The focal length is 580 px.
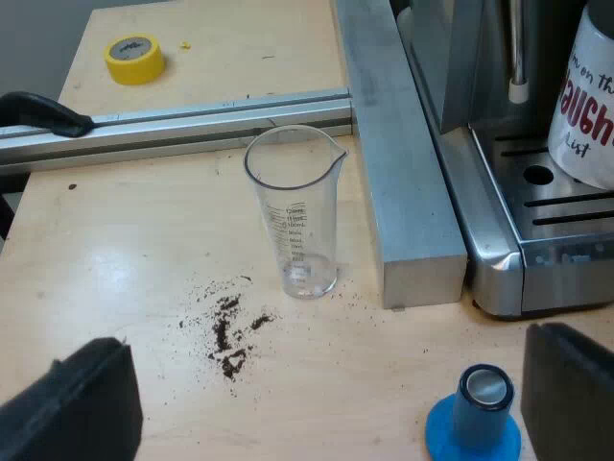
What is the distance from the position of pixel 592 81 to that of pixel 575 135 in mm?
39

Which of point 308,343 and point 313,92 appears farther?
point 313,92

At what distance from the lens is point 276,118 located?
0.495m

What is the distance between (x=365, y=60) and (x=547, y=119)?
0.163 m

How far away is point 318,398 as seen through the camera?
0.350 m

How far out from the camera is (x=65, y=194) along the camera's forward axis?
489 mm

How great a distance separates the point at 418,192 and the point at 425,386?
4.96 inches

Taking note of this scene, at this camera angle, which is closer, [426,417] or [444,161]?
[426,417]

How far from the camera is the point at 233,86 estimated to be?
0.570 m

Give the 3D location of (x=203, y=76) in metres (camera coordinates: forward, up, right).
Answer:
(0.587, 0.169, -0.111)

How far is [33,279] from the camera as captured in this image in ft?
1.412

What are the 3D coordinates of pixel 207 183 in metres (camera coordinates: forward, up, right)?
(0.484, 0.051, -0.089)

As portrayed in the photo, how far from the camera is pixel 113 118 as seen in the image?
1.674ft

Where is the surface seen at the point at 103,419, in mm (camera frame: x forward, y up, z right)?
(105, -31, -38)

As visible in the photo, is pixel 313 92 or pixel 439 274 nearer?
pixel 439 274

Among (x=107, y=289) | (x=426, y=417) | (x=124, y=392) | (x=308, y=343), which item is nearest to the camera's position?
(x=124, y=392)

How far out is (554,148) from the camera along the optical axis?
37.7 centimetres

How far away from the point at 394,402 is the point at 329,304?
3.20 inches

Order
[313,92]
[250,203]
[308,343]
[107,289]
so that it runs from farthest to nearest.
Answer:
[313,92] → [250,203] → [107,289] → [308,343]

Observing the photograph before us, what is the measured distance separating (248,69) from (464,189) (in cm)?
29.9

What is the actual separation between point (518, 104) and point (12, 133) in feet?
1.378

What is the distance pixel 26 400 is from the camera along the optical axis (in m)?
0.092

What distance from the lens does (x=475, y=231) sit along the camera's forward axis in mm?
357
